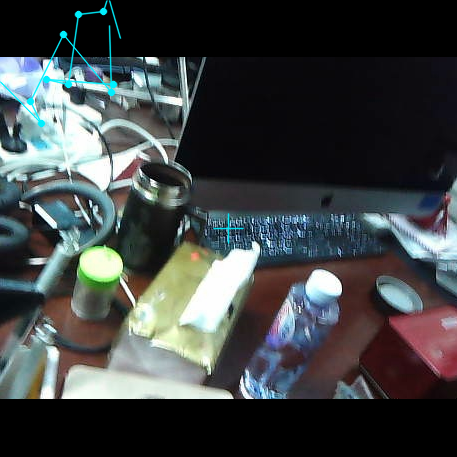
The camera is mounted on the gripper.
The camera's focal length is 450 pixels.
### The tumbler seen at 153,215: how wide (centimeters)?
8.0

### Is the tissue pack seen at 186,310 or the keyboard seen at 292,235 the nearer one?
tissue pack

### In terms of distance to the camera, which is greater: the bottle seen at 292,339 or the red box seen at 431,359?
red box

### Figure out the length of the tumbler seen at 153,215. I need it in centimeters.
16.2

